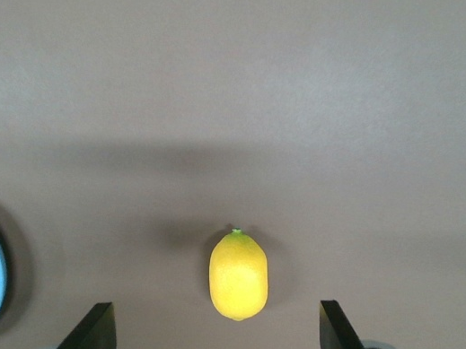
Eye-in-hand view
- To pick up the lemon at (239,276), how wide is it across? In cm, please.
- 6 centimetres.
